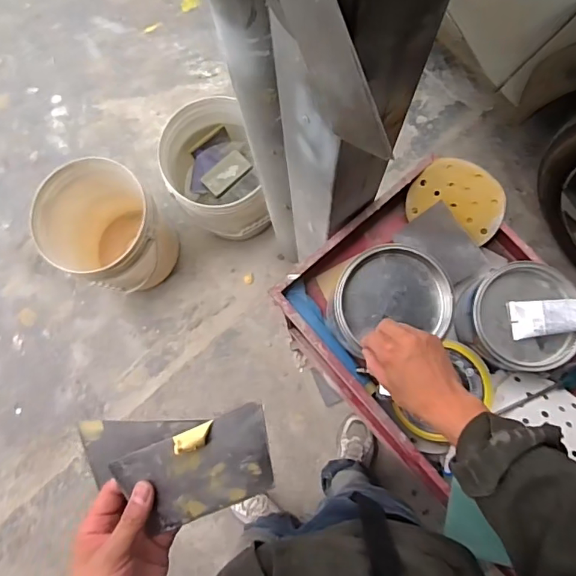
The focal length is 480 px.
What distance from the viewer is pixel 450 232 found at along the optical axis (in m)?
0.733

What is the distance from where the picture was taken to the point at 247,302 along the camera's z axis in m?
1.491

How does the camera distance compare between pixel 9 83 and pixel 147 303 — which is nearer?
pixel 147 303

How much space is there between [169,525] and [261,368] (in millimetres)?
1040

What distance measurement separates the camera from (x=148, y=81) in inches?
64.25

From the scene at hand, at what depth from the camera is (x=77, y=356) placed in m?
1.510

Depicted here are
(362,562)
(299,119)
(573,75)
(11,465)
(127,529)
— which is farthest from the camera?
(11,465)

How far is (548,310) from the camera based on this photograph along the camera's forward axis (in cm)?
67.3

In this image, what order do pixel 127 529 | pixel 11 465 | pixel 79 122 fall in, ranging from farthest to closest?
pixel 79 122, pixel 11 465, pixel 127 529

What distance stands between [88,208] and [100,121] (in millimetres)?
436

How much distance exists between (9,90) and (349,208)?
155.8cm

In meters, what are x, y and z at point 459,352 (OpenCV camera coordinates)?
(0.257, 0.096, 0.715)

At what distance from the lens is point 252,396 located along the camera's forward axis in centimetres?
140.7

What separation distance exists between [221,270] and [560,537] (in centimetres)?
122.2

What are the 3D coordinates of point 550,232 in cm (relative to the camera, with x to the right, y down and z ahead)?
(76.3, -16.0, 138.7)

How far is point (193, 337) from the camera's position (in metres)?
1.491

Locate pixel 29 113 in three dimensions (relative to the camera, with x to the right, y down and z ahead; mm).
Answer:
(-900, -607, 1663)

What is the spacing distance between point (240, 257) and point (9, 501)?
100.5cm

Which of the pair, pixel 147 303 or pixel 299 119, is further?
pixel 147 303

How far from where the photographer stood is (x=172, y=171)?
1289 mm

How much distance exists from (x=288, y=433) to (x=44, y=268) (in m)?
0.927

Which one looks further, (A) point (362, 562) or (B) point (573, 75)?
(B) point (573, 75)

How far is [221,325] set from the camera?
1479 mm
